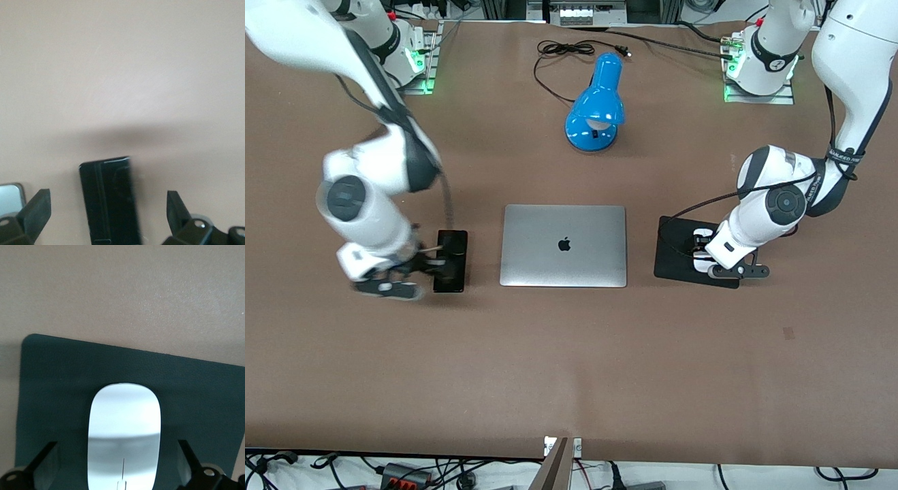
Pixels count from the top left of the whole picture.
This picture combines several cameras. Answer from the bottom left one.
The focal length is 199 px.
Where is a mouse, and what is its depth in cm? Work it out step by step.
Pixel: (124, 436)
Edges: (87, 436), (159, 436)
Apparent span = 159 − 87 = 72 px
Real span ≈ 6.2 cm
Distance from the camera = focal length × real span ÷ apparent span = 199 × 6.2 ÷ 72 = 17.1 cm
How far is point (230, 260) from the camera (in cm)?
15.8
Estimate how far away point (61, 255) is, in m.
0.15
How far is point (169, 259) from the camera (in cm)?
15.4
